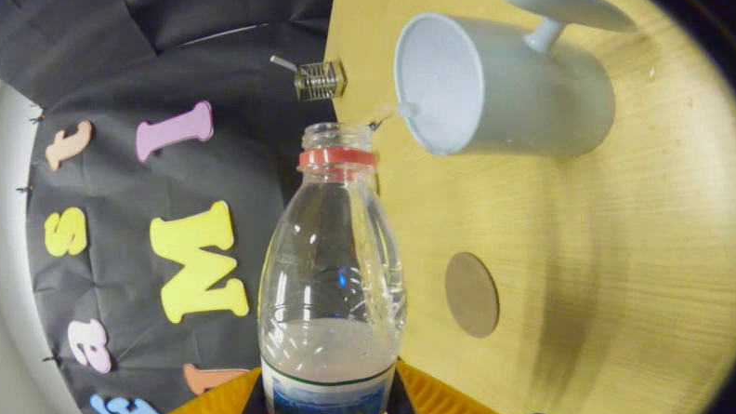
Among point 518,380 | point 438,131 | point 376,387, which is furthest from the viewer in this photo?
point 518,380

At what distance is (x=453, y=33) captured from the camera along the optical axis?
0.369 feet

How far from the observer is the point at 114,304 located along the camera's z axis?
690 millimetres

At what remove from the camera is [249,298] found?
75.3 centimetres

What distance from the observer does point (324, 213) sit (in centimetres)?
10.2

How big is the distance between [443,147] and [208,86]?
39.17 inches

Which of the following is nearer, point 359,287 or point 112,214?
point 359,287

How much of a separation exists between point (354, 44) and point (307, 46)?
492 millimetres

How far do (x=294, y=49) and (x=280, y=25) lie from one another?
175 millimetres

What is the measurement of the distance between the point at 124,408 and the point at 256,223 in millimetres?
1011

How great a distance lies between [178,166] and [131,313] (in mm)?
571

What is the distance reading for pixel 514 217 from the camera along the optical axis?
0.859 ft

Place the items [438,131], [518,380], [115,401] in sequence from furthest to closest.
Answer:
[115,401] → [518,380] → [438,131]

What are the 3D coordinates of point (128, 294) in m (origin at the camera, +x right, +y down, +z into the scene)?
(-0.751, 0.293, 0.705)

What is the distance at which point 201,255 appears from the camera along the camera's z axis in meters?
0.758

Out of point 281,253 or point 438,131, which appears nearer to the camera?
point 281,253

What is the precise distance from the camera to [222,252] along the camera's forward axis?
768 millimetres

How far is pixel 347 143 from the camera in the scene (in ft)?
0.359

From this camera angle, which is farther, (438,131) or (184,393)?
(184,393)

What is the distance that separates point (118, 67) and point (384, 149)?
1.162 metres

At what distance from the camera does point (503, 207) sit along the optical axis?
27.7 centimetres

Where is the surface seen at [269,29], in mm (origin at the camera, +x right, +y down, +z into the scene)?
(-325, -784, 914)

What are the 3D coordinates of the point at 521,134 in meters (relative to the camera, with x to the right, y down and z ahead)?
(0.079, -0.044, 0.138)
